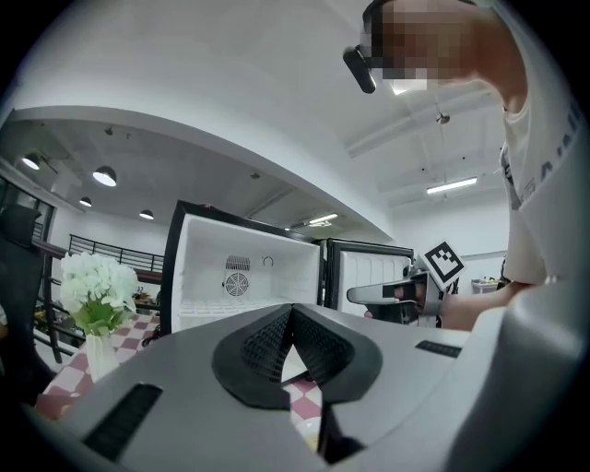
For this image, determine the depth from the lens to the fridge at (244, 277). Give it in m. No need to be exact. About 0.47 m.
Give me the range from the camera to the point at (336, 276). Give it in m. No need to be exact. About 0.39 m.
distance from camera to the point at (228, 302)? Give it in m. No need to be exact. About 0.37 m.
